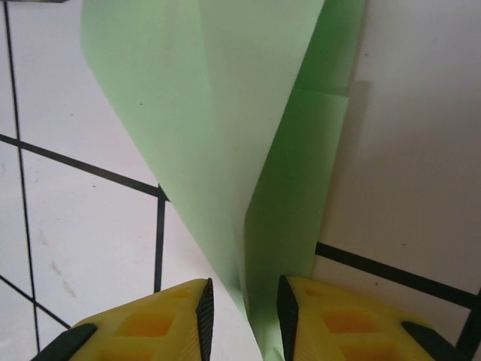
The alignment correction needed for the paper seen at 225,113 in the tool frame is 0in to the left and 2in up.
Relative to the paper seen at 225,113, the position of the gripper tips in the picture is lower.
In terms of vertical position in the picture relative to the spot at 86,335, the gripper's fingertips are further up.
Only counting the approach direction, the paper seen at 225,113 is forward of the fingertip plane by 1in.
